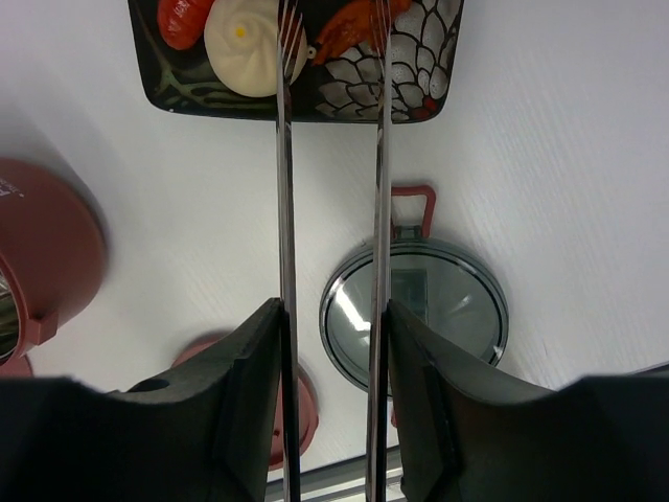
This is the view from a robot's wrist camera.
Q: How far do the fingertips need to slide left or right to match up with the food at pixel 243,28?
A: left 4.8 centimeters
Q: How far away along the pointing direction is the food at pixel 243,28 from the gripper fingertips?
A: about 14.9 centimeters
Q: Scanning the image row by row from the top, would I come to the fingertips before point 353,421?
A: yes
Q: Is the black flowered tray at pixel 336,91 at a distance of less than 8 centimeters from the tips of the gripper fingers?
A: no
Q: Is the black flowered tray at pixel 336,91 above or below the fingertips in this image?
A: above
